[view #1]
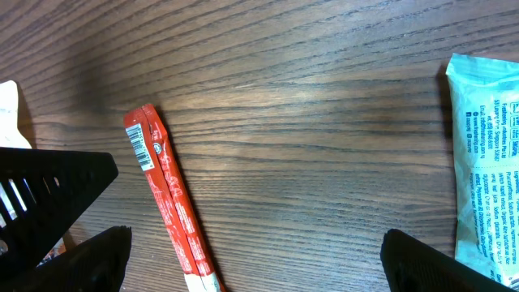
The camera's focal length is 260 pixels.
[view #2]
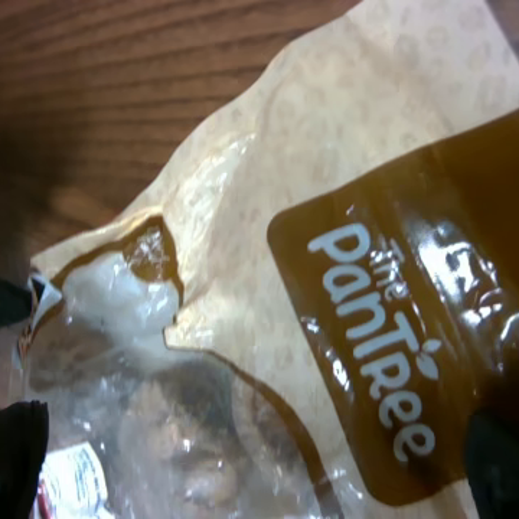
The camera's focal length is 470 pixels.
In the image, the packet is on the right.
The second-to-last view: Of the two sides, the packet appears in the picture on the right.
